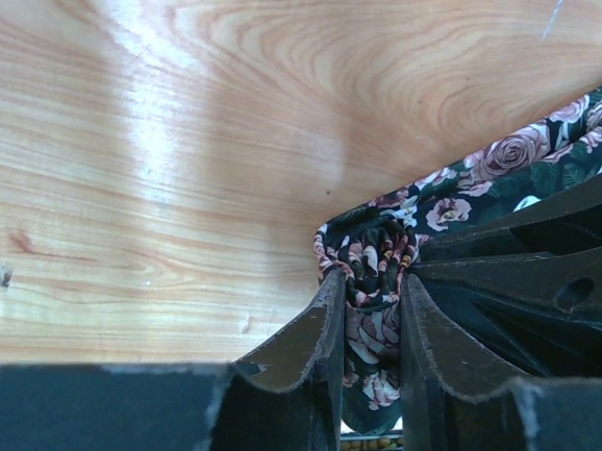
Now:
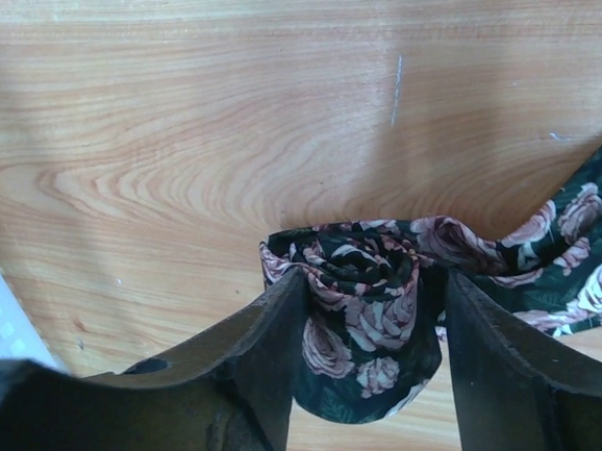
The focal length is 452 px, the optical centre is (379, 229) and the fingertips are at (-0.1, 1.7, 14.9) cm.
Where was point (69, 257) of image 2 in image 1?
[59, 122]
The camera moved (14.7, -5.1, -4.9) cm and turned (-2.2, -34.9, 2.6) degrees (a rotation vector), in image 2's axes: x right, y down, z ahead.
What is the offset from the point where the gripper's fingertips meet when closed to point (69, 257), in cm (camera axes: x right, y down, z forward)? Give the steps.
Match in image 1: (59, 122)
Lens distortion: small
Without the rotation = (59, 122) rotated by (2.2, 34.9, -2.6) degrees = (371, 131)
Shift in x = 371 - 69 = 302 px
Pixels from centre = 371 - 379 = -8 px
Depth = (focal length * move right - pixels from centre * move ahead) / shift = (452 * 14.7 - (-8) * (-4.9)) / 302 = (6644.4 - 39.2) / 302 = 6605.2 / 302 = 21.9 cm
Right of the camera ~ -15.3 cm
Down from the camera ~ 1.4 cm
Offset = (right, down, depth) - fingertips = (-15.3, 1.4, 21.9) - (-0.1, 1.7, 14.9) = (-15.2, -0.3, 7.0) cm
Would closing now pinch that exact spot? no
